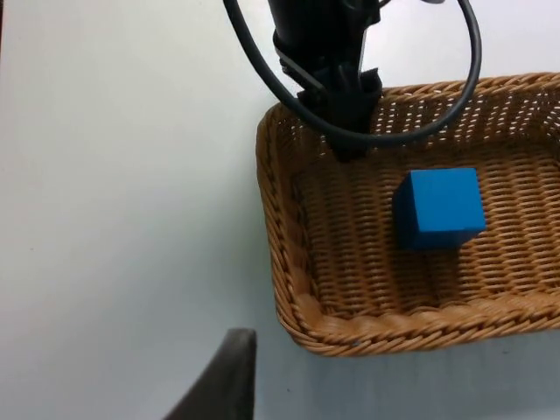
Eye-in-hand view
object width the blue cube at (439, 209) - 3 inches
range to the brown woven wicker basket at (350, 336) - 14 inches
